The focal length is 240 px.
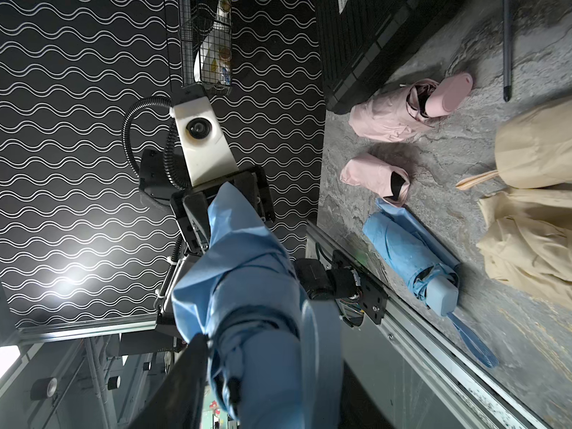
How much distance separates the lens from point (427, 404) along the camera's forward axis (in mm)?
420

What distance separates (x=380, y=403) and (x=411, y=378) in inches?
5.14

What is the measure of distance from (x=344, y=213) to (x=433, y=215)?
259 mm

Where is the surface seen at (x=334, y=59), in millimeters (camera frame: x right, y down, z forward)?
(94, -295, 497)

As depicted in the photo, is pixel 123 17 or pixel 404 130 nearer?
pixel 404 130

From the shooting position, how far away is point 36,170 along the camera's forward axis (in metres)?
0.560

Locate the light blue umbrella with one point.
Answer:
(254, 353)

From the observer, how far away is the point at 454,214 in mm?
365

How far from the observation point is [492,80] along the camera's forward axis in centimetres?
31.3

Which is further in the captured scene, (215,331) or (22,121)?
(22,121)

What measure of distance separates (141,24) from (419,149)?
69.8cm

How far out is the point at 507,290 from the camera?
0.310 meters

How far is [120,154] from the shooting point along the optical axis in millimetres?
617

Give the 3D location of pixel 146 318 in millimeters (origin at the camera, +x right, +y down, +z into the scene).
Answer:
(-467, 321, 753)

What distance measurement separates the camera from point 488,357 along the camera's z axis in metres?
0.322

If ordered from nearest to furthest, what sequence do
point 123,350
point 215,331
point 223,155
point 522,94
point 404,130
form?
point 215,331 → point 223,155 → point 522,94 → point 404,130 → point 123,350

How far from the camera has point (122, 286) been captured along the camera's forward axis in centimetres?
71.0

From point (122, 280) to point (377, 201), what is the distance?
0.754 meters
